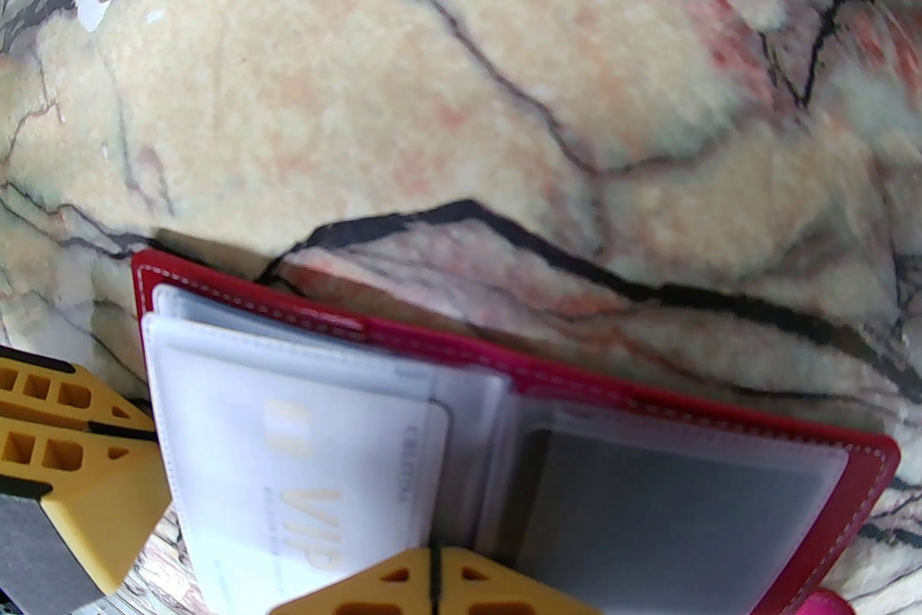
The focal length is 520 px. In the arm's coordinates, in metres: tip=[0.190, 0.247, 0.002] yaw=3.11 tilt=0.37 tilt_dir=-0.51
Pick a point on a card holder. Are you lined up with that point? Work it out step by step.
Card holder: pixel (697, 518)
Spot straight below the gripper: (451, 528)
Gap right in the image ≈ 0.044 m
Gap up in the image ≈ 0.014 m
Image right, in the arm's axes = (cos(yaw), sin(yaw)) = (cos(3.11), sin(3.11)) = (-1.000, 0.032)
Image up, in the arm's axes = (-sin(yaw), cos(yaw)) = (-0.032, -1.000)
Move = gap right · image right + gap up · image up = 0.044 · (-1.000, 0.032) + 0.014 · (-0.032, -1.000) = (-0.044, -0.013) m
Goal = tip + move = (0.190, 0.247) + (-0.044, -0.013) = (0.146, 0.234) m
Length of the move = √((-0.044)² + (-0.013)²) = 0.046 m
Lined up (within 0.02 m)? 0.046 ≥ 0.02, so no
